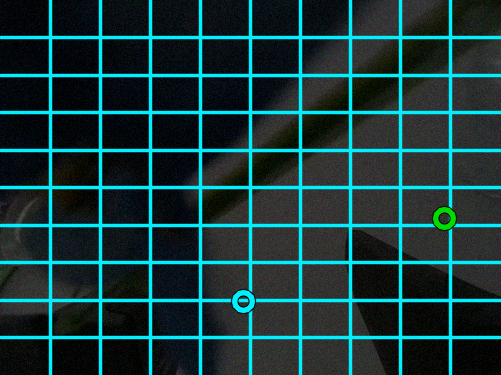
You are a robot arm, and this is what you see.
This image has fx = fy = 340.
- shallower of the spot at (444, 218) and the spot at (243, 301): The spot at (444, 218).
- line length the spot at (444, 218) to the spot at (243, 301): 15 centimetres.
